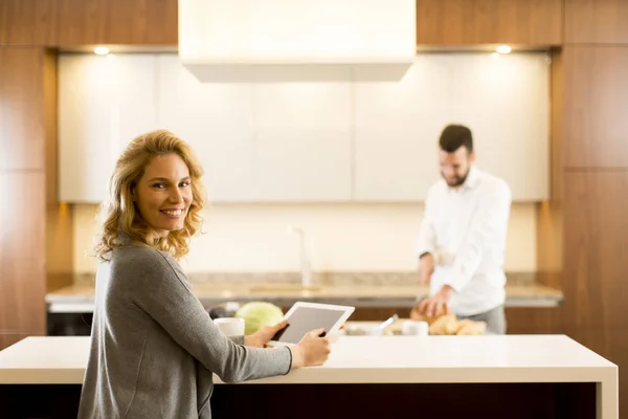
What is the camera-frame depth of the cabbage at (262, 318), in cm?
252.9
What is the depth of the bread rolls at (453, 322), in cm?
279.1
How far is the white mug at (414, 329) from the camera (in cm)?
269.3
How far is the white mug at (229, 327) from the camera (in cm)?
221.9
